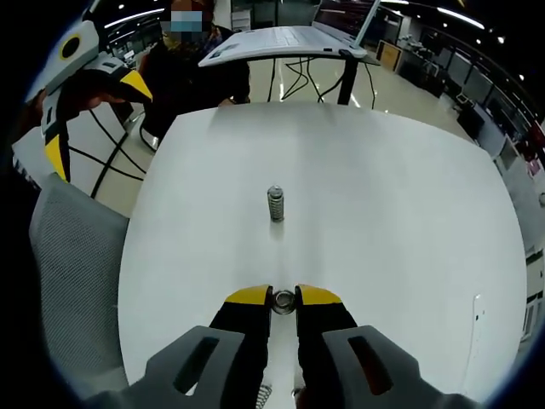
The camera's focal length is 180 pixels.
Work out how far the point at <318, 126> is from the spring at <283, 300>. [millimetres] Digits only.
287

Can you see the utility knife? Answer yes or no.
No

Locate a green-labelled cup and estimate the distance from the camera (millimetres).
Not in frame

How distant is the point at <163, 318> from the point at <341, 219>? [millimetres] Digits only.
251

